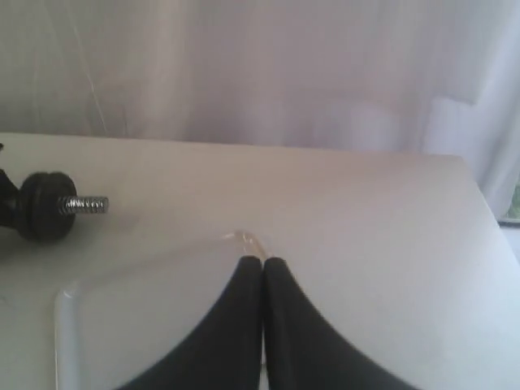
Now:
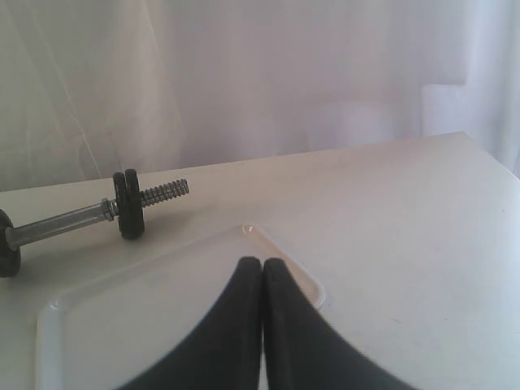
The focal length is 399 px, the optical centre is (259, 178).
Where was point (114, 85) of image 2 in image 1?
[130, 47]
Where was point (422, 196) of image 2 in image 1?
[409, 223]
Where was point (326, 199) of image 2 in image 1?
[320, 207]
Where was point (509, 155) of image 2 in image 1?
[496, 177]
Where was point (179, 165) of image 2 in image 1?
[184, 132]
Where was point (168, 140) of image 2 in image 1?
[176, 108]
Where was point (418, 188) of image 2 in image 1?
[406, 214]
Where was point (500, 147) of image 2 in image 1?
[490, 168]
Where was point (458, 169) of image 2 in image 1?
[447, 199]
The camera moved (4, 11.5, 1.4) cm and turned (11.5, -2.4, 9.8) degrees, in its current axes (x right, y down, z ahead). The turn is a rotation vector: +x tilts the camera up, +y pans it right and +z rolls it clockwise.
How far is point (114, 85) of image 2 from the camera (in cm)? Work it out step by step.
Same point in image 1: (130, 47)
Lens distortion: small
Without the rotation = (130, 47) rotated by (-11.5, 2.4, -9.8) degrees = (140, 153)
Shift in y = 153 − 85 = 68 px
Pixels from centre = 153 − 178 = -25 px
Depth = (focal length × move down − pixels from centre × move ahead) / shift = (399 × 11.5 − (-25) × 1.4) / 68 = (4588.5 − (-35)) / 68 = 4623.5 / 68 = 68.0 cm
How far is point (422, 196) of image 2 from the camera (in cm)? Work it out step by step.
Same point in image 1: (409, 223)
Lens distortion: small
Without the rotation = (409, 223) rotated by (-11.5, 2.4, -9.8) degrees = (447, 278)
Shift in y = 278 − 196 = 82 px
Pixels from centre = 278 − 178 = 100 px
Depth = (focal length × move down − pixels from centre × move ahead) / shift = (399 × 11.5 − 100 × 1.4) / 82 = (4588.5 − 140) / 82 = 4448.5 / 82 = 54.2 cm
